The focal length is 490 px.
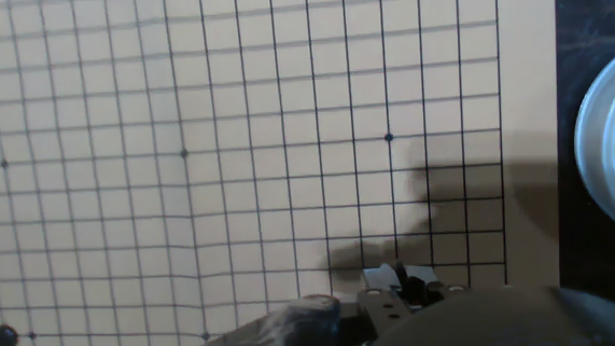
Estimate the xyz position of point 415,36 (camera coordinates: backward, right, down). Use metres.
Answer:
(-0.298, 0.066, -0.084)

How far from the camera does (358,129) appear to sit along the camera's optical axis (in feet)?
1.019

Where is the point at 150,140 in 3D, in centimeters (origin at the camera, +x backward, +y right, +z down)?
(-32.9, -10.6, -2.2)

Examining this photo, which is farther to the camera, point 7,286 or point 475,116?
point 7,286

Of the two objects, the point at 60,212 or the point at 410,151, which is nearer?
the point at 410,151

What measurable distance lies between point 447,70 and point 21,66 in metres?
0.282

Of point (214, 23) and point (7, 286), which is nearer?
point (214, 23)

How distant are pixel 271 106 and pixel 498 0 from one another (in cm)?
15.1

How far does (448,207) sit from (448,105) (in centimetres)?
6.5

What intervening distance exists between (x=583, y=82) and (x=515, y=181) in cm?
7.0

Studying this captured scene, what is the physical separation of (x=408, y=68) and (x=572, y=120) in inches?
4.04

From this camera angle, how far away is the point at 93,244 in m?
0.346

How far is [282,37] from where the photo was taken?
1.011 ft

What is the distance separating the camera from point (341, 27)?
303 mm

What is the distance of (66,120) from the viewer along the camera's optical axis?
1.098 ft

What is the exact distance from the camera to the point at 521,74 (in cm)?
29.3

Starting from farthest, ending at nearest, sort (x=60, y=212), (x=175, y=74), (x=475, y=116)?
1. (x=60, y=212)
2. (x=175, y=74)
3. (x=475, y=116)

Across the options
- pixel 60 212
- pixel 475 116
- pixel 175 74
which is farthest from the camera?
pixel 60 212

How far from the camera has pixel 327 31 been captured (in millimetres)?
304

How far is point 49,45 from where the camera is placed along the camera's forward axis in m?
0.329

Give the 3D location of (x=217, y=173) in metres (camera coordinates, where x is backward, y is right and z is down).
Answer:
(-0.327, -0.061, 0.000)

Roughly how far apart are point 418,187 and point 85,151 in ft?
0.738

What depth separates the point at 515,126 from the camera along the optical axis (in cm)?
29.8
